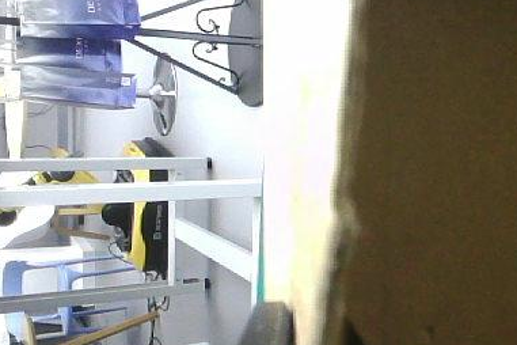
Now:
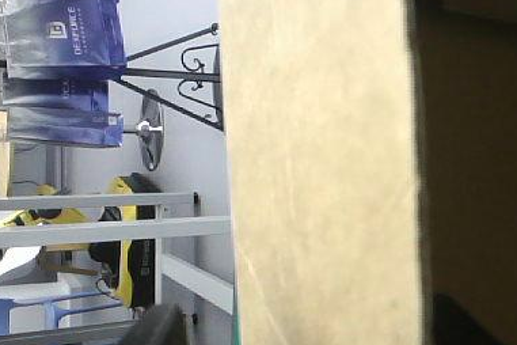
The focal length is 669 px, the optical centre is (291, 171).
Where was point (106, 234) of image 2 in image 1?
[120, 195]
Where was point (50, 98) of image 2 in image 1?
[63, 57]
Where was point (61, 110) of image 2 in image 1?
[74, 70]
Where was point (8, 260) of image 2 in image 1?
[22, 221]
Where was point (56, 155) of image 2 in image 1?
[68, 119]
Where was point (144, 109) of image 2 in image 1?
[157, 72]
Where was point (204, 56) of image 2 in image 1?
[219, 17]
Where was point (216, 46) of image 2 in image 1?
[232, 7]
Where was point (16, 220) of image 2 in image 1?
[30, 181]
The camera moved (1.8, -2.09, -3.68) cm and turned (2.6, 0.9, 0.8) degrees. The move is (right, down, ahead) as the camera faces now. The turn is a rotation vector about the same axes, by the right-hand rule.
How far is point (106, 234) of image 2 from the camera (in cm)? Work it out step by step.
In image 1: (120, 195)
Lens distortion: small
Corrected for the turn = (120, 195) rotated by (-2.6, -0.9, -0.8) degrees = (109, 228)
Parallax in y = 228 - 234 = -6 px, too small to triangulate
Estimated depth: about 200.6 cm
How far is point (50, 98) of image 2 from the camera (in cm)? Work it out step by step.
In image 1: (63, 57)
Lens distortion: small
Corrected for the turn = (63, 57) rotated by (-2.6, -0.9, -0.8) degrees = (51, 91)
Parallax in y = 91 - 98 = -7 px, too small to triangulate
Estimated depth: about 243.2 cm
